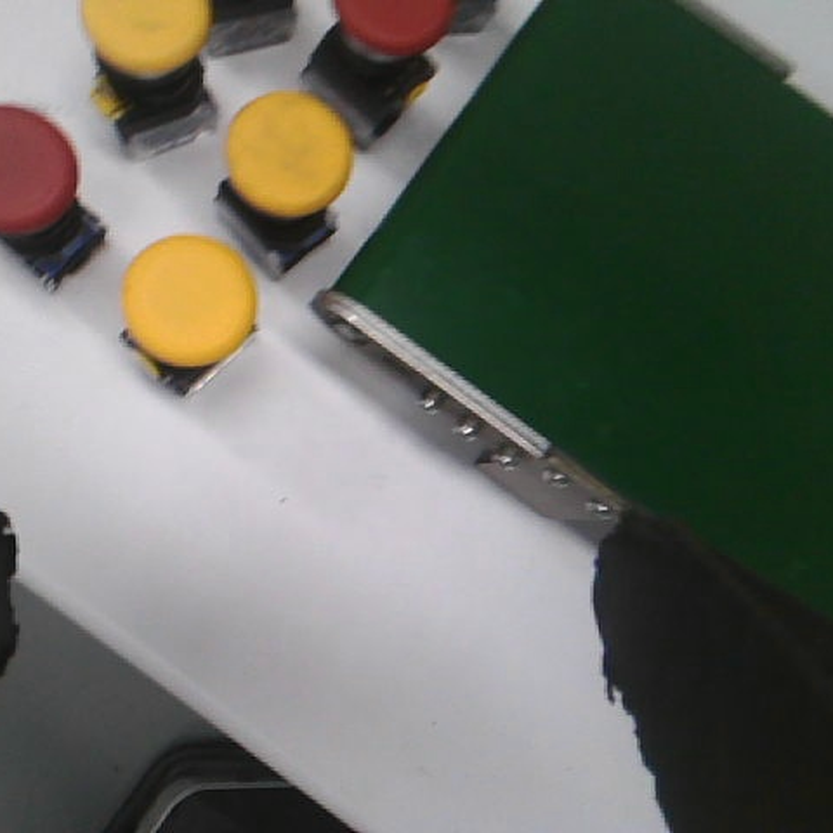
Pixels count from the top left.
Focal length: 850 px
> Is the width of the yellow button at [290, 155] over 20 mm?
yep
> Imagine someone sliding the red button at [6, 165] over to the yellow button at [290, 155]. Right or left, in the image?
right
